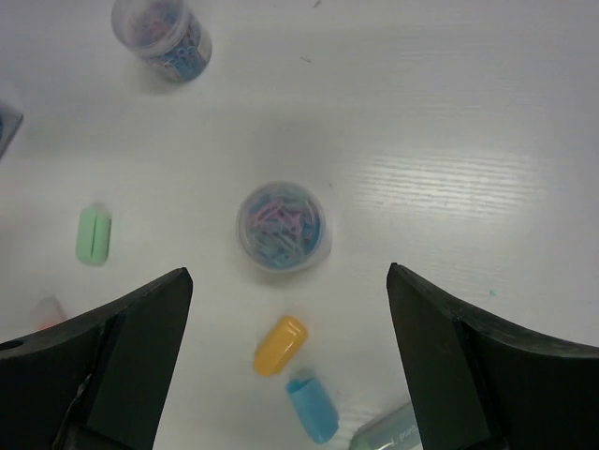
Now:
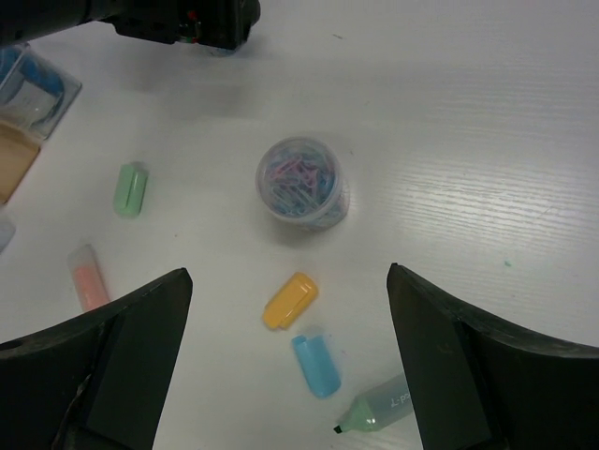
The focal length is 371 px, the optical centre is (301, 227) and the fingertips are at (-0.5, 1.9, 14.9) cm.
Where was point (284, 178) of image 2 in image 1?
[266, 225]
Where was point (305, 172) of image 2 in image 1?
[287, 217]
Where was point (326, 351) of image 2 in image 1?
[320, 393]
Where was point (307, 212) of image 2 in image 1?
[292, 258]
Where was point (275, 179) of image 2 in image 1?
[256, 226]
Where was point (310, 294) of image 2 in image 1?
[299, 337]
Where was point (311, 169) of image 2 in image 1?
[293, 213]
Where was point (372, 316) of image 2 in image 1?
[363, 353]
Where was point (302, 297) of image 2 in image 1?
[292, 340]
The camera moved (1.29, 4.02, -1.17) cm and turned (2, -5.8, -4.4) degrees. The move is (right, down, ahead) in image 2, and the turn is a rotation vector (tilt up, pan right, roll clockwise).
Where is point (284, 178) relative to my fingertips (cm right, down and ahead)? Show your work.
In image 1: (266, 225)
Lens distortion: small
With the camera's turn undone = (266, 225) rotated by (-2, 5.8, 4.4) degrees = (303, 237)
Shift in y = 237 − 178 = 59 px
Pixels from centre = 237 − 227 = 10 px
Depth = (focal length × move down − pixels from centre × move ahead) ÷ shift = (371 × 4.02 − 10 × (-1.17)) ÷ 59 = (1491.42 − (-11.7)) ÷ 59 = 1503.12 ÷ 59 = 25.5 cm
Right of the camera = (x − centre x) × depth ÷ focal length = (284 − 301) × 25.5 ÷ 371 = -1.2 cm
Down from the camera = (y − centre y) × depth ÷ focal length = (178 − 227) × 25.5 ÷ 371 = -3.4 cm
From the fingertips = (right, down, depth) − fingertips = (-1.2, -3.4, 25.5) − (-0.5, 1.9, 14.9) = (-0.7, -5.3, 10.6) cm
Between the fingers? no
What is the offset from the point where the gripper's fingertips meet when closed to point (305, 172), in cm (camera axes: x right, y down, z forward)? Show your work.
In image 1: (287, 217)
Lens distortion: small
With the camera's turn undone = (287, 217) rotated by (-2, 5.8, 4.4) degrees = (325, 230)
Shift in y = 230 − 172 = 58 px
Pixels from centre = 230 − 227 = 3 px
Depth = (focal length × move down − pixels from centre × move ahead) ÷ shift = (371 × 4.02 − 3 × (-1.17)) ÷ 58 = (1491.42 − (-3.51)) ÷ 58 = 1494.93 ÷ 58 = 25.8 cm
Right of the camera = (x − centre x) × depth ÷ focal length = (305 − 301) × 25.8 ÷ 371 = 0.3 cm
Down from the camera = (y − centre y) × depth ÷ focal length = (172 − 227) × 25.8 ÷ 371 = -3.8 cm
From the fingertips = (right, down, depth) − fingertips = (0.3, -3.8, 25.8) − (-0.5, 1.9, 14.9) = (0.8, -5.7, 10.9) cm
Between the fingers? no
